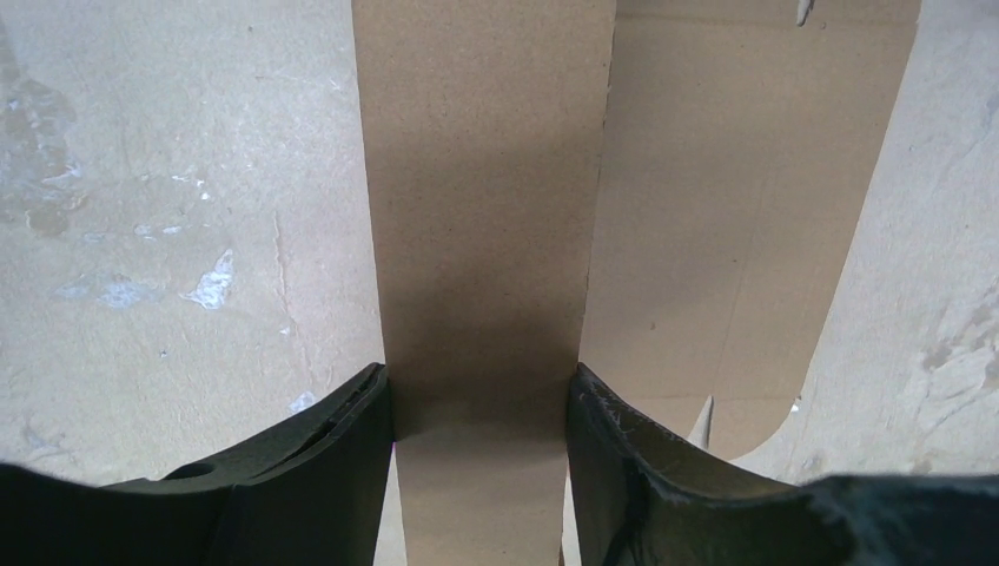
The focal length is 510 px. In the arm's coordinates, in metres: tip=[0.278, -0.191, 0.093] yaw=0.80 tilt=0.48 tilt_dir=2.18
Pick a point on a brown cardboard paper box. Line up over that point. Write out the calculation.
Brown cardboard paper box: pixel (743, 109)
Going straight down, the gripper lands at: (480, 373)
Gap right in the image ≈ 0.113 m
Gap up in the image ≈ 0.072 m
Image right, in the arm's axes = (cos(yaw), sin(yaw)) = (cos(0.80), sin(0.80)) = (0.697, 0.717)
Image up, in the arm's axes = (-sin(yaw), cos(yaw)) = (-0.717, 0.697)
Move = gap right * image right + gap up * image up = 0.113 * (0.697, 0.717) + 0.072 * (-0.717, 0.697) = (0.027, 0.131) m
Target = tip + move = (0.278, -0.191) + (0.027, 0.131) = (0.305, -0.060) m
Length of the move = sqrt(0.027^2 + 0.131^2) = 0.134 m
Lined up already (within 0.02 m)? 0.134 >= 0.02, so no
